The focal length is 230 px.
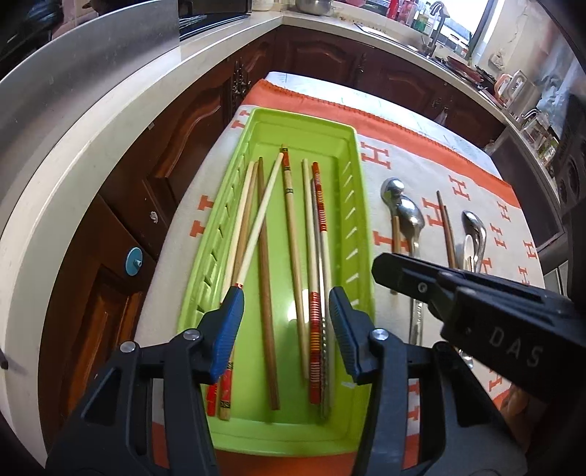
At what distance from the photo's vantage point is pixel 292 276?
0.602ft

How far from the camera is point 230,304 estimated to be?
0.100 metres

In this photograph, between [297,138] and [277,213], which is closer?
[277,213]

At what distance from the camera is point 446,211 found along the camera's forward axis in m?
0.259

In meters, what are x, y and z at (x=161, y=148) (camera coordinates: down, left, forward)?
(-0.105, 0.161, 0.243)

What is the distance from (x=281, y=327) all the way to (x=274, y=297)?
2.5cm

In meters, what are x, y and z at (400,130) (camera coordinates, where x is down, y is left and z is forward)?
(-0.183, -0.206, 0.345)

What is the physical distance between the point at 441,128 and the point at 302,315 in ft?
1.849

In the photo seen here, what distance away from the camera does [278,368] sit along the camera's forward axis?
0.145 m

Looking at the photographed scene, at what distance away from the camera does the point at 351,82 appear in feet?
2.357

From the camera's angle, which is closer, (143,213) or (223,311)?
(223,311)

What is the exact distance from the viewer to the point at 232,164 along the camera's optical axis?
0.175 metres

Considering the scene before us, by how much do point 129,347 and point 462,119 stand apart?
120.2 centimetres

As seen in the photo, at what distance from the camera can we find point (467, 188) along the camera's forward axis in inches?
12.09

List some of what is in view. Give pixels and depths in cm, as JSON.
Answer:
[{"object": "lime-green tray", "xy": [352, 154], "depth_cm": 22.3}]

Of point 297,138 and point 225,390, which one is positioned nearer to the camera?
point 225,390

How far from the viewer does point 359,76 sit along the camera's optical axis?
689 mm

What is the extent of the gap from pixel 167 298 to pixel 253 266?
0.077 m
